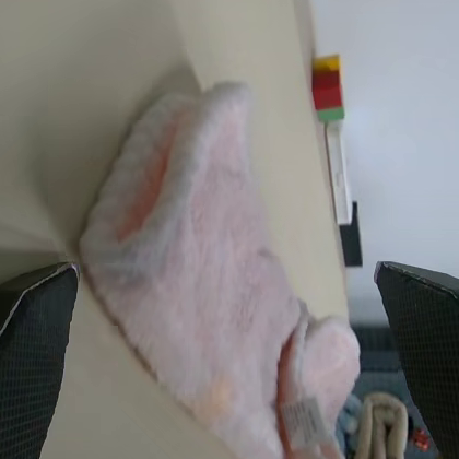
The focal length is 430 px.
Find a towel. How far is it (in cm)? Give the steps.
Position in the image: (383, 430)
Edges: (358, 445), (405, 447)
Span in the image = sqrt((405 - 358)^2 + (447 - 445)^2) = 47 px
Actual span ≈ 5.3 cm
Depth = focal length * actual span / span in the image = 430 * 5.3 / 47 = 48.5 cm
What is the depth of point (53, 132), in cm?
9.7
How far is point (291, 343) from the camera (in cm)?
24.9
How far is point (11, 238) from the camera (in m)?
0.087
